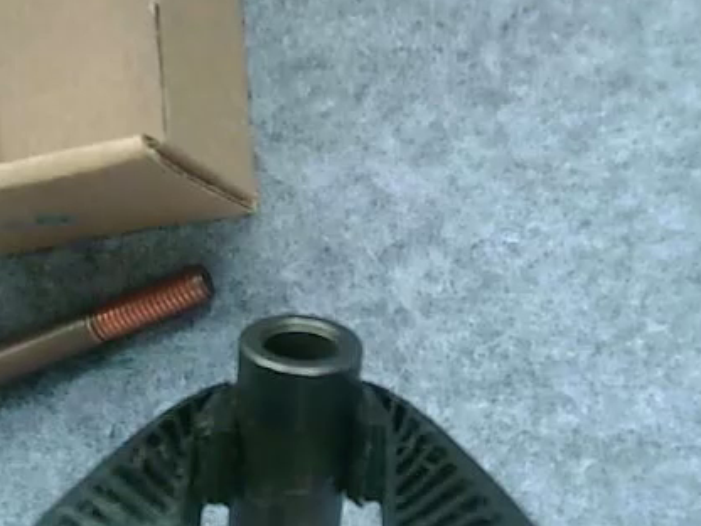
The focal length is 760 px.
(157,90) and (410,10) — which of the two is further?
(410,10)

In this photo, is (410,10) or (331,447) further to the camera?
(410,10)

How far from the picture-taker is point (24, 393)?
190 mm

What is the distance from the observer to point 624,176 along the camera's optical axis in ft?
0.535

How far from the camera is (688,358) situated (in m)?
0.156

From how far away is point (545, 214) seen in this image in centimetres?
16.6

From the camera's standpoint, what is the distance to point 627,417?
157mm

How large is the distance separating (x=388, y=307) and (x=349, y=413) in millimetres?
56

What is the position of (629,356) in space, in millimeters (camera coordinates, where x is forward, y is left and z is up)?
(158, -58, -19)

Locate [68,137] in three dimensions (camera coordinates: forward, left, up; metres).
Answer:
(0.195, 0.073, 0.032)

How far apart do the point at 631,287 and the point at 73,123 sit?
0.141 metres

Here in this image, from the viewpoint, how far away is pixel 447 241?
0.170 meters

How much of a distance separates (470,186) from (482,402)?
4.8cm

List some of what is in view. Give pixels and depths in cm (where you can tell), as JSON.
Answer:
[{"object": "copper bolt", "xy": [61, 343], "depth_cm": 17.9}, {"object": "black sleeve", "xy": [299, 361]}, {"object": "cardboard box", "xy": [197, 108], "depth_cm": 15.1}]

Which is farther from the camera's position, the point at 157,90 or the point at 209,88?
the point at 209,88

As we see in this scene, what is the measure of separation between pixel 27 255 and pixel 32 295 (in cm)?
1.1

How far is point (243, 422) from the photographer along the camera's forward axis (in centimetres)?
11.6

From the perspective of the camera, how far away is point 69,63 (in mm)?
197
